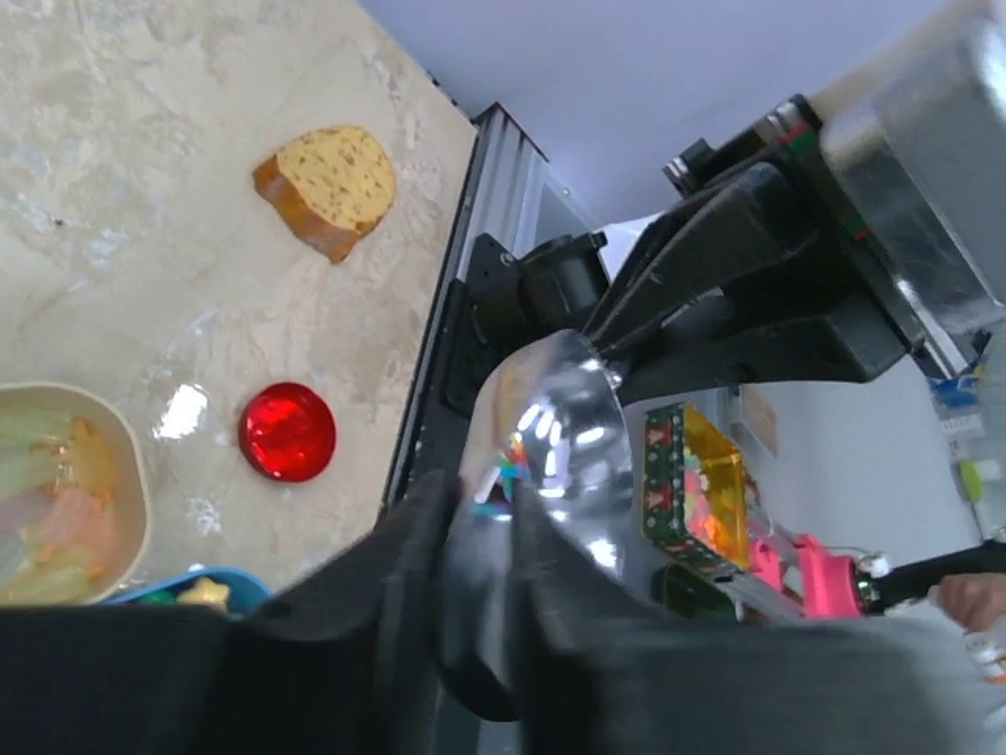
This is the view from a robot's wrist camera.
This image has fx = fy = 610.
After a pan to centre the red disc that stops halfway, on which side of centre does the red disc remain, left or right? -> left
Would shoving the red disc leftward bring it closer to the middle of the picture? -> no
